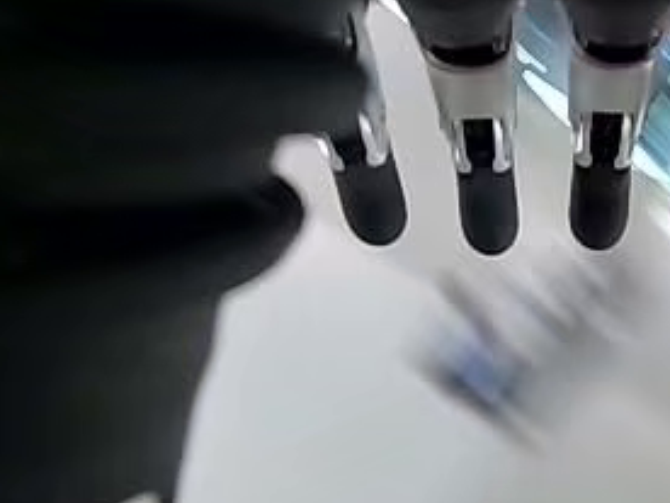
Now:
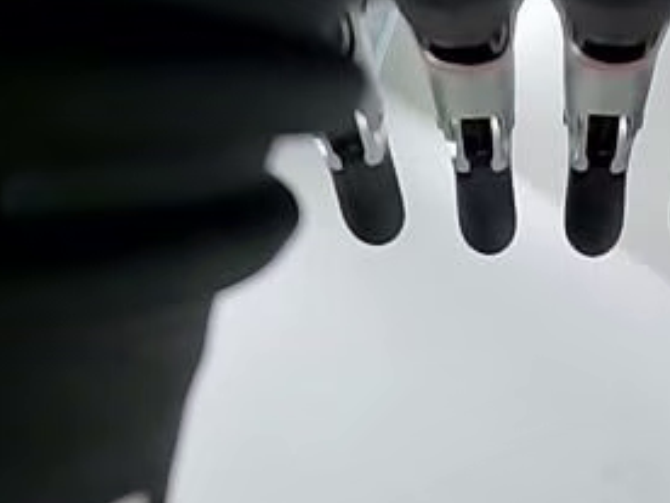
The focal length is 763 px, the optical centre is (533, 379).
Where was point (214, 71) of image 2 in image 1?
on the gripper
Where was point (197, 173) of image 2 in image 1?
on the gripper
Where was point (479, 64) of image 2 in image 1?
on the gripper
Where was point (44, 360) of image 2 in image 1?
on the gripper
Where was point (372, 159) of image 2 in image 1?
on the gripper
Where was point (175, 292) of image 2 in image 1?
on the gripper
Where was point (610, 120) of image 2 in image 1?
on the gripper
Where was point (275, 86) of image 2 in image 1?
on the gripper
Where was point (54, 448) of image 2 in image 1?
on the gripper
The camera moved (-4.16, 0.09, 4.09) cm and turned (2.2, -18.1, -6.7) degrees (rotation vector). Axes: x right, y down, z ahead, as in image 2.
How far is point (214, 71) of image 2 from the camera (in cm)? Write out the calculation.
Same point in image 1: it moves with the camera, so can't triangulate
Estimated depth: about 6.1 cm
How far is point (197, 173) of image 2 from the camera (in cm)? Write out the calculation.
Same point in image 1: it moves with the camera, so can't triangulate
Estimated depth: about 6.5 cm
